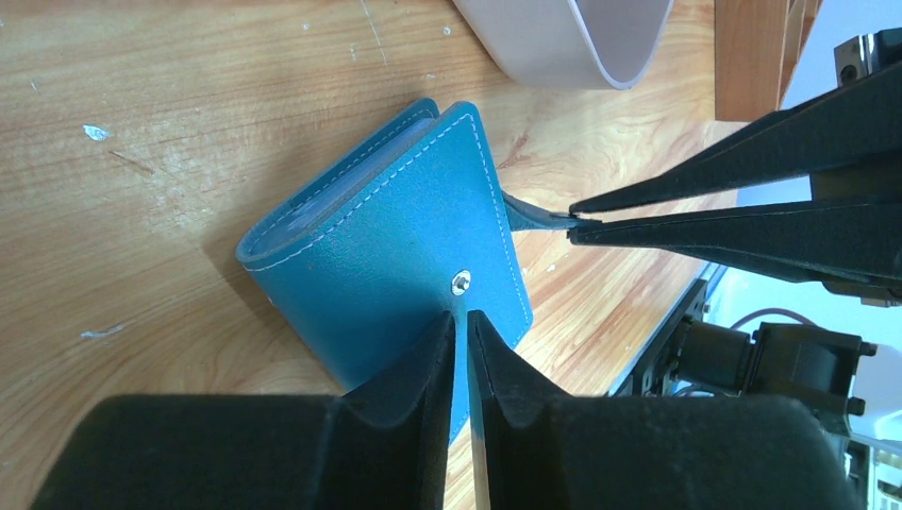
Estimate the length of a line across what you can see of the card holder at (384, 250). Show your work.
Actual size ~ 7.3 cm
Edge pixels: (322, 361), (505, 196)
Size in pixels = sqrt((505 - 322)**2 + (361 - 196)**2) = 246 px
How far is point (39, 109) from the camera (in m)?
0.080
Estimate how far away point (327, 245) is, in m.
0.105
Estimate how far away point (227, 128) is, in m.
0.104
